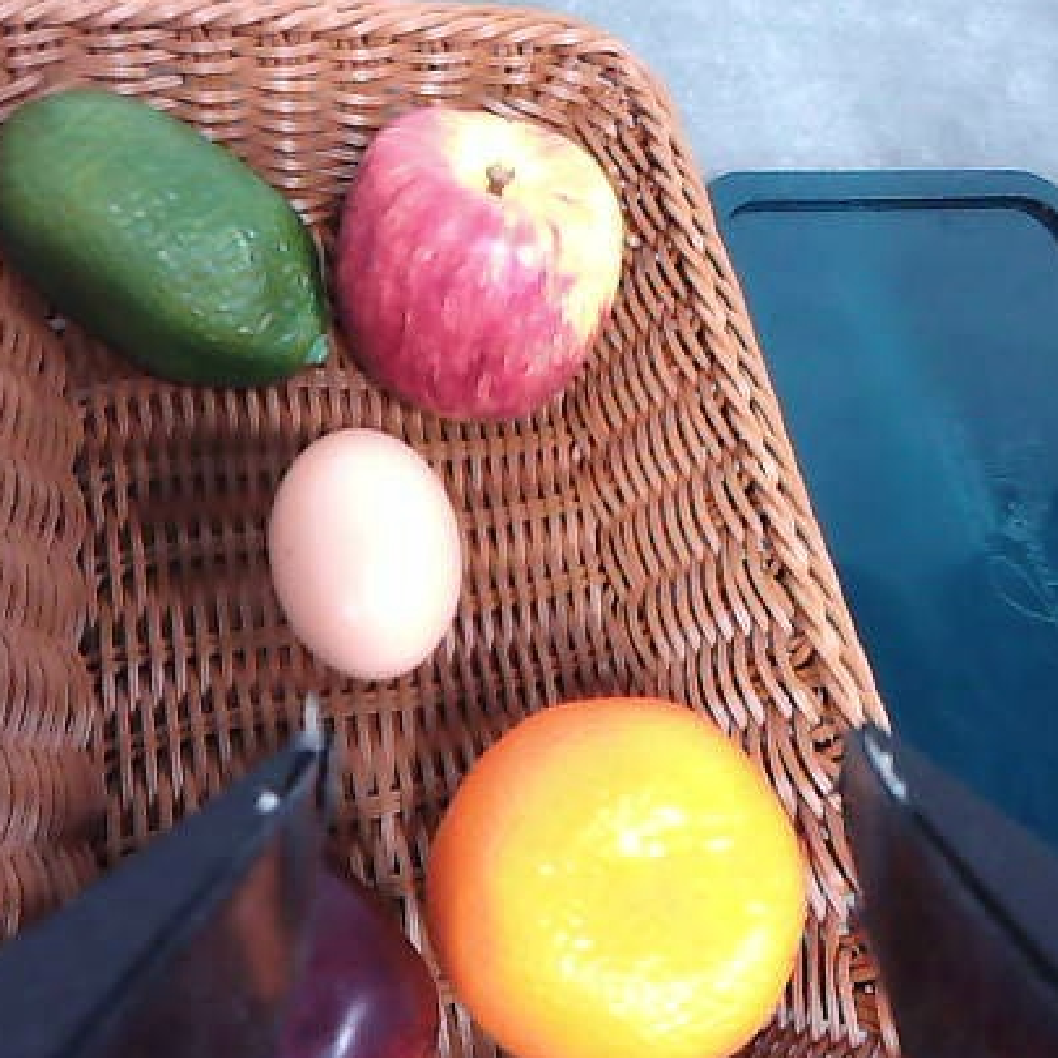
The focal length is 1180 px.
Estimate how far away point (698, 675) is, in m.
0.296
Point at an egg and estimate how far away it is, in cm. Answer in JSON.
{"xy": [367, 544], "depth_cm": 26.1}
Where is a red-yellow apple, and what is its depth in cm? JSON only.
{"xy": [481, 231], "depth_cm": 26.9}
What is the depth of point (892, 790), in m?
0.109
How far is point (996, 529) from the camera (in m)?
0.381
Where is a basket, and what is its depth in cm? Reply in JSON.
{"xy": [87, 657], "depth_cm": 27.2}
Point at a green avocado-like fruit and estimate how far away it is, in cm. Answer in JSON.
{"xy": [144, 231], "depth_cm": 26.5}
